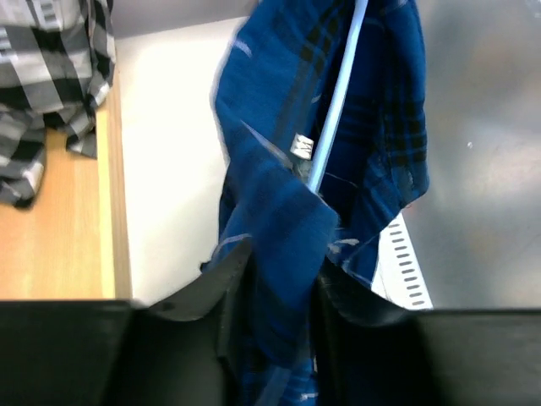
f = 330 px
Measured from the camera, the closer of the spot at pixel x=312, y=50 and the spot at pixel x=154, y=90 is the spot at pixel x=312, y=50.
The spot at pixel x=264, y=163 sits 4.5 in from the camera.
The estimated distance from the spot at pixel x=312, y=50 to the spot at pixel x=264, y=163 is 2.3 in.
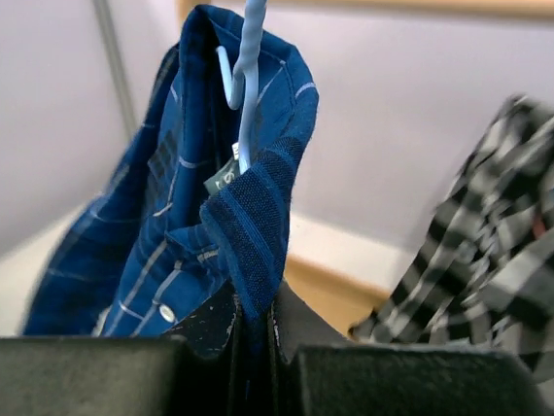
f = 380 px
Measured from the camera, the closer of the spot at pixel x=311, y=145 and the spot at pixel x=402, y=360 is the spot at pixel x=402, y=360.
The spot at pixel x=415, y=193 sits 33.5 in from the camera.
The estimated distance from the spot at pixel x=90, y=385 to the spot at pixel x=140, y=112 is 48.1 in.
